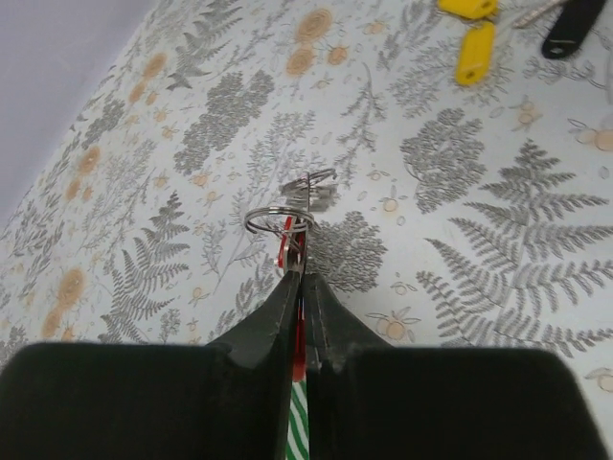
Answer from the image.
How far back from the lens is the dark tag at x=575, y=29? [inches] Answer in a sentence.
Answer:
The picture puts the dark tag at x=575, y=29 at a depth of 8.8 in.
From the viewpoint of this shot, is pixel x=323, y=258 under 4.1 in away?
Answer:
No.
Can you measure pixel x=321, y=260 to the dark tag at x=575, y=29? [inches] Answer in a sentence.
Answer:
In the real scene, pixel x=321, y=260 and the dark tag at x=575, y=29 are separated by 8.3 in, point to point.
